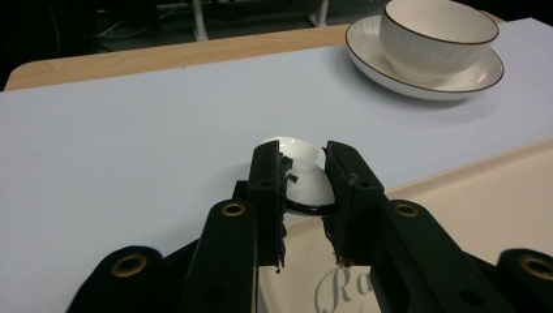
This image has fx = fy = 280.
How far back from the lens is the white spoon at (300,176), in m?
approximately 0.105 m
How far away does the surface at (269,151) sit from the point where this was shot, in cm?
approximately 10.2 cm
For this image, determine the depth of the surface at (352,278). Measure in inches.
approximately 7.2 in
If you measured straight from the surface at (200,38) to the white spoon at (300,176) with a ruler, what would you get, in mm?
approximately 1664 mm
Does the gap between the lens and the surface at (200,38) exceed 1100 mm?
yes
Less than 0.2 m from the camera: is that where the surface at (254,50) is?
no
